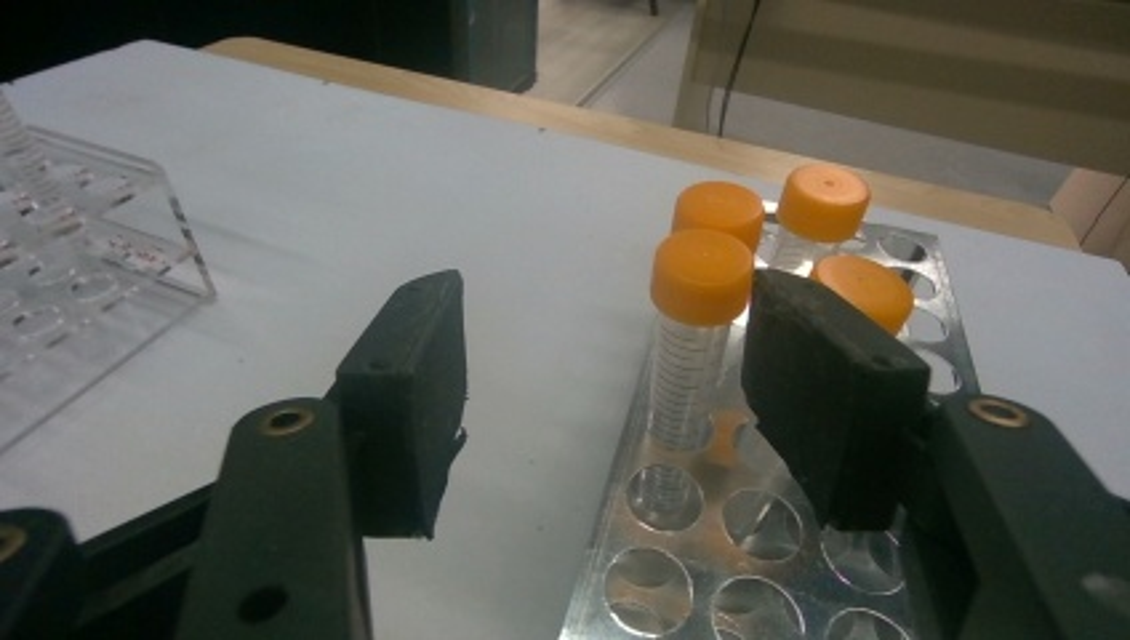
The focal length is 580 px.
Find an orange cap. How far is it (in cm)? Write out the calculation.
Position in the image: (704, 262)
Edge pixels: (702, 230), (702, 324)
Apparent size = 324 - 230 = 94 px
Physical size ~ 2.0 cm
Distance from the camera = focal length * physical size / apparent size = 580 * 2.0 / 94 = 12.3 cm
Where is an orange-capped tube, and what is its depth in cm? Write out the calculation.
Position in the image: (870, 286)
Edge pixels: (828, 257), (908, 314)
Apparent size = sqrt((908 - 828)**2 + (314 - 257)**2) = 98 px
Physical size ~ 2.0 cm
Distance from the camera = focal length * physical size / apparent size = 580 * 2.0 / 98 = 11.8 cm
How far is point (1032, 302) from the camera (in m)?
0.333
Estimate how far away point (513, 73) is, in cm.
190.8
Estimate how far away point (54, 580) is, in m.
0.052
